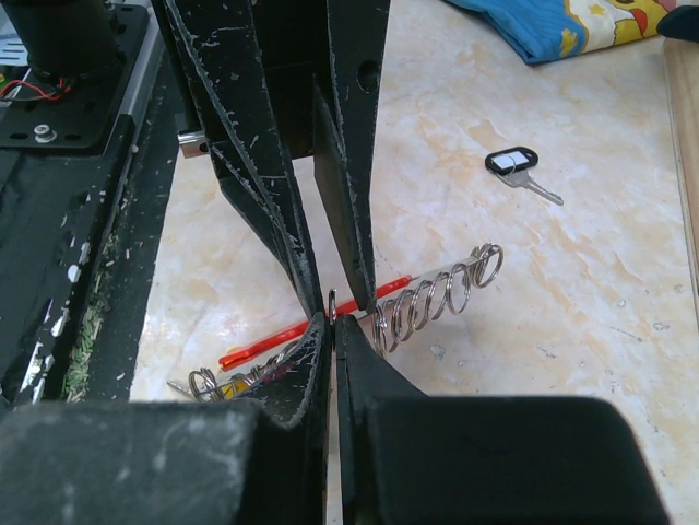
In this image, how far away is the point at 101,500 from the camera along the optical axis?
0.096 feet

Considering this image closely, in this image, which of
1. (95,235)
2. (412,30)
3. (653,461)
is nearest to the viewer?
(653,461)

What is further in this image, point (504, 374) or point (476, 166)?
point (476, 166)

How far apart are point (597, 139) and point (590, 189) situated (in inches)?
2.63

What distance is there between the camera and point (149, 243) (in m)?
0.287

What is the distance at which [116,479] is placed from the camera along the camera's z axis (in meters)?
0.030

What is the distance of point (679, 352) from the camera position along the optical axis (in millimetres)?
254

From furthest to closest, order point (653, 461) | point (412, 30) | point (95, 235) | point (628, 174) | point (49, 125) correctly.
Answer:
point (412, 30) > point (628, 174) > point (49, 125) > point (95, 235) > point (653, 461)

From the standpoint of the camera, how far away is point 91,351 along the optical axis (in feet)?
0.793

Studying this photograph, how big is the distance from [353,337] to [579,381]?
182 mm

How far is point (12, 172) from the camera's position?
0.929 feet

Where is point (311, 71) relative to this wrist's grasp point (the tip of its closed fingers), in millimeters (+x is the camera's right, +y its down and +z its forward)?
(-10, -89, 3)

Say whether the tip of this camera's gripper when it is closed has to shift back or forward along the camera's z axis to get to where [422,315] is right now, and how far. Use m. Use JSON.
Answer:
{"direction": "forward", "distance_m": 0.105}

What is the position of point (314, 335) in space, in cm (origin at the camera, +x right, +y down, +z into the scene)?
(-1.0, 1.9, 12.1)

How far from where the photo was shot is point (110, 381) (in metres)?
0.234

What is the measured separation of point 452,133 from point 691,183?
18.4 centimetres

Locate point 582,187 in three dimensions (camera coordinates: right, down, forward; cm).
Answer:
(18.0, -6.0, 32.7)

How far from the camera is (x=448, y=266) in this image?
27.1 centimetres

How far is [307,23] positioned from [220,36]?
0.035m

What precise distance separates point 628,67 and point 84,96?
0.503 metres

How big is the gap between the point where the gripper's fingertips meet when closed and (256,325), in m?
0.106

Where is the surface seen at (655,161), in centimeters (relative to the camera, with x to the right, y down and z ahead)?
(25.5, -8.7, 35.1)

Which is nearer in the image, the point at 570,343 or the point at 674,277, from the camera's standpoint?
the point at 570,343

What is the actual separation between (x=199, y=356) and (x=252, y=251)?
0.073 metres

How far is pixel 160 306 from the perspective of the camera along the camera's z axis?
24.4 centimetres

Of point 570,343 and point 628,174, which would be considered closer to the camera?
point 570,343

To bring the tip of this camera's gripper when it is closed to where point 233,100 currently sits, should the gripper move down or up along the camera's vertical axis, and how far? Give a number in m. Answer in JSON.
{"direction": "up", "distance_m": 0.068}
